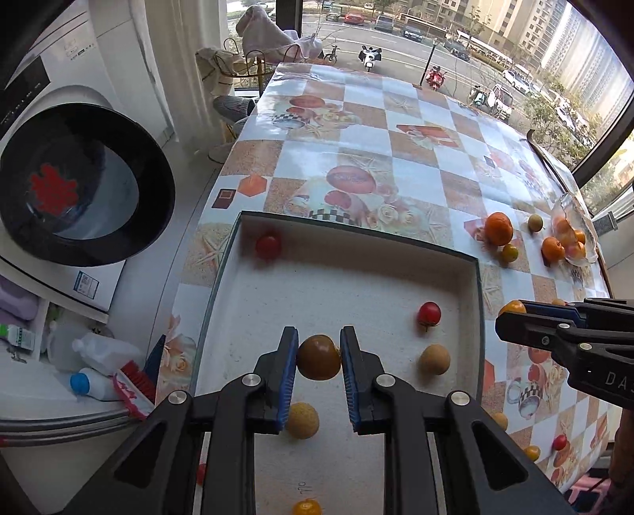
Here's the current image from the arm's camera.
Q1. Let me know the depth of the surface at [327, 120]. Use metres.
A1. 0.291 metres

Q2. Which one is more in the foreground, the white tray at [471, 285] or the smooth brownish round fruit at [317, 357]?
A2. the smooth brownish round fruit

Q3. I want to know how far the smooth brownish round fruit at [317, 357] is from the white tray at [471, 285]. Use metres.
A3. 0.158 metres

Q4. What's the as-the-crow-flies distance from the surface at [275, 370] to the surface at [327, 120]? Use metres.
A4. 0.319 metres

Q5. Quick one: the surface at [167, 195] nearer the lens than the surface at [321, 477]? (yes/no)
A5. no

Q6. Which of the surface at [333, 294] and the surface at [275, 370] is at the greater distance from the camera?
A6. the surface at [333, 294]

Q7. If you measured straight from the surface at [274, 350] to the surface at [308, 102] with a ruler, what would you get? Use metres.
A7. 0.342 metres

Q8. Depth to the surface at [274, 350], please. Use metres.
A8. 0.177 metres

